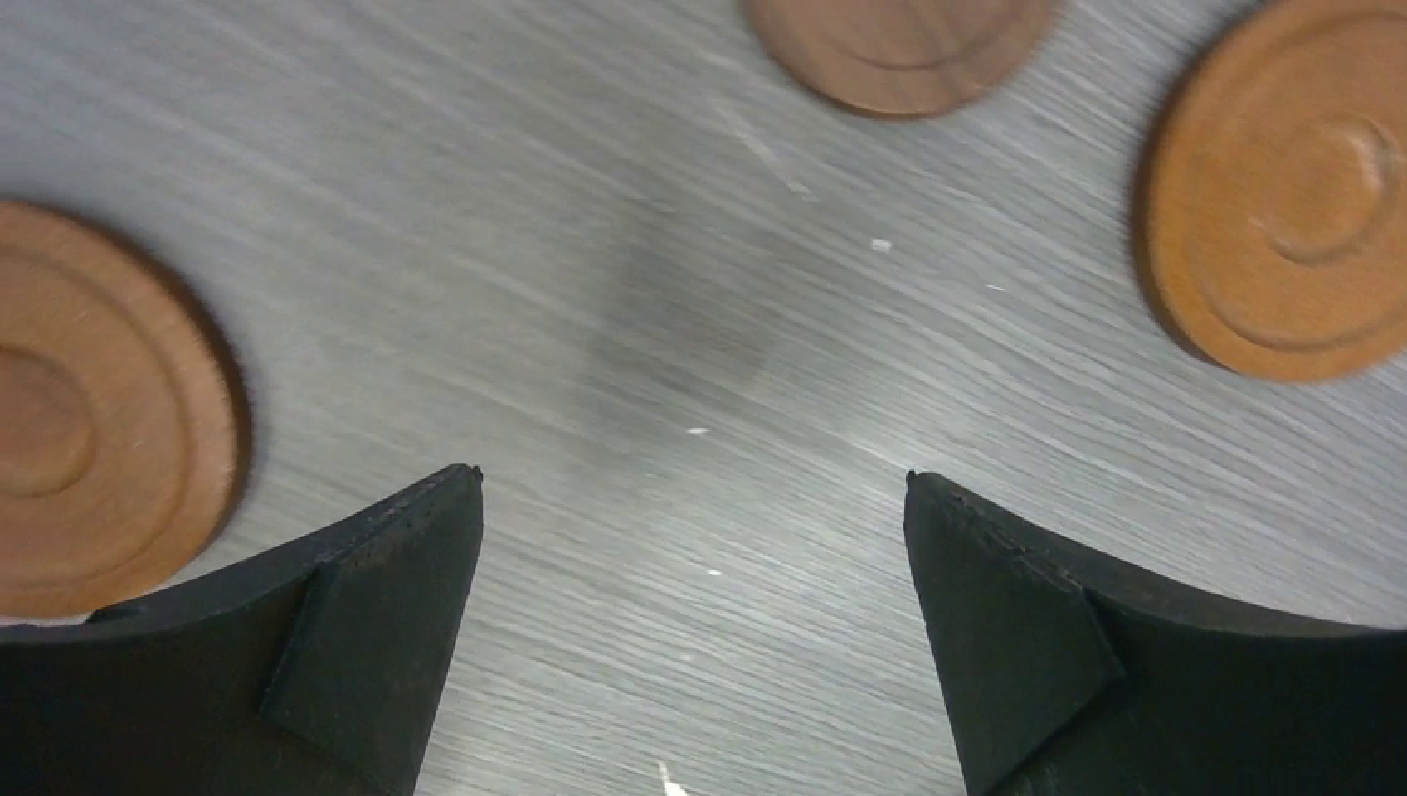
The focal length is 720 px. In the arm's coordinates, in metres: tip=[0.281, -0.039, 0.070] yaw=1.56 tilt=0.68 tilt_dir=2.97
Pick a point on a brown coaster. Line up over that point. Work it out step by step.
Brown coaster: at (92, 431)
Where the gripper would land: (668, 425)
Offset right in the image ≈ -0.148 m
Offset up in the image ≈ 0.004 m
Image right, in the arm's axes = (cos(yaw), sin(yaw)) = (cos(1.56), sin(1.56)) = (0.011, 1.000)
Image up, in the arm's axes = (-sin(yaw), cos(yaw)) = (-1.000, 0.011)
Move = offset right × image right + offset up × image up = -0.148 × (0.011, 1.000) + 0.004 × (-1.000, 0.011) = (-0.006, -0.148) m
New position = tip + move = (0.281, -0.039) + (-0.006, -0.148) = (0.275, -0.187) m
Length of the move = √((-0.006)² + (-0.148)²) = 0.148 m
Lined up to begin with (within 0.02 m)? 0.148 ≥ 0.02, so no
